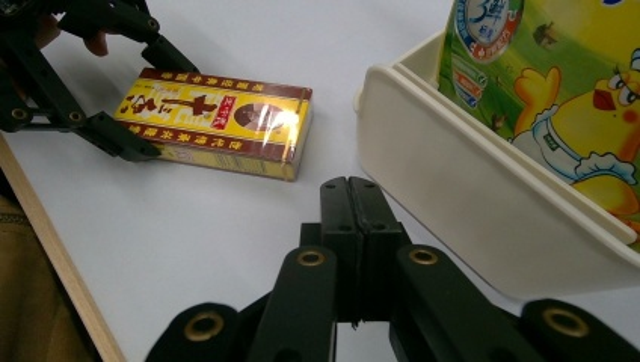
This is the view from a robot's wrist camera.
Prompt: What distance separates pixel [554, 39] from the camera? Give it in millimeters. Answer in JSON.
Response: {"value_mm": 121}

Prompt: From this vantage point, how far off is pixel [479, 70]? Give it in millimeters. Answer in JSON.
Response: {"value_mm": 164}

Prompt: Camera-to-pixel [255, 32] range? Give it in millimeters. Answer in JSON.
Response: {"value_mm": 281}

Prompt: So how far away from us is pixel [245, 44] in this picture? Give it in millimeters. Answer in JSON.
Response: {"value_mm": 273}

